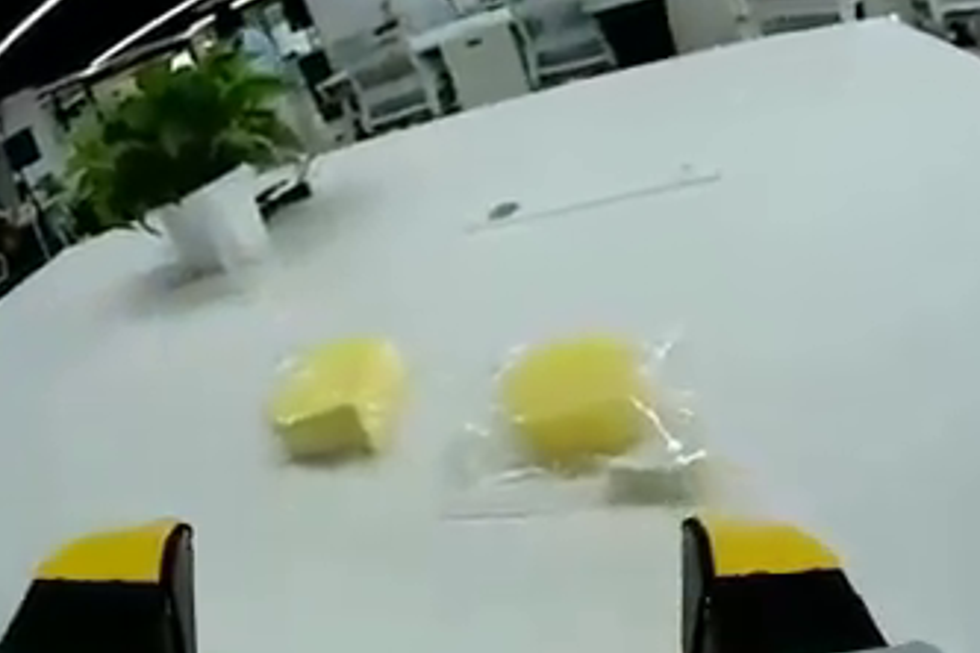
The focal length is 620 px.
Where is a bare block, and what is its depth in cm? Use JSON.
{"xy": [336, 401], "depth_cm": 40.4}
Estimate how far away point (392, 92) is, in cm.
352.6
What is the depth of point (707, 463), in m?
0.29
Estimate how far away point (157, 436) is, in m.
0.52
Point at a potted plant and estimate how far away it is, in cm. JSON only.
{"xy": [192, 180], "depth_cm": 83.3}
